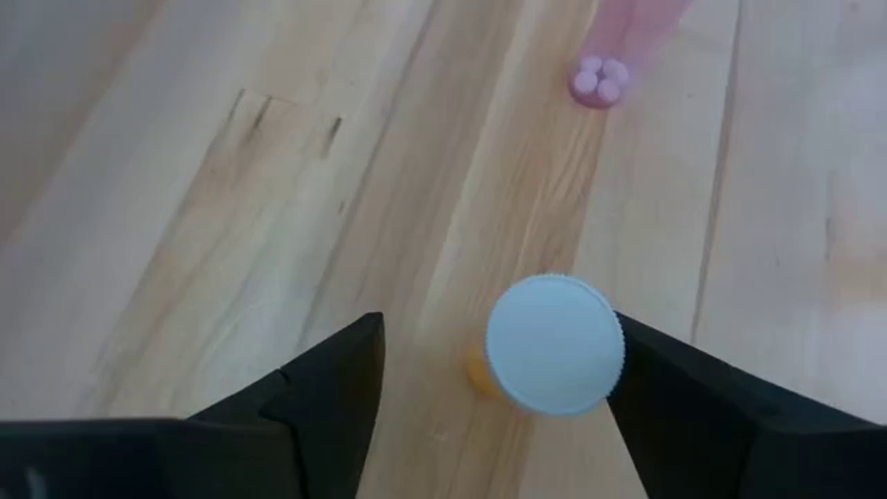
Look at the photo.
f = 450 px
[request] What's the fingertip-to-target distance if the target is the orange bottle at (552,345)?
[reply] 1.2 in
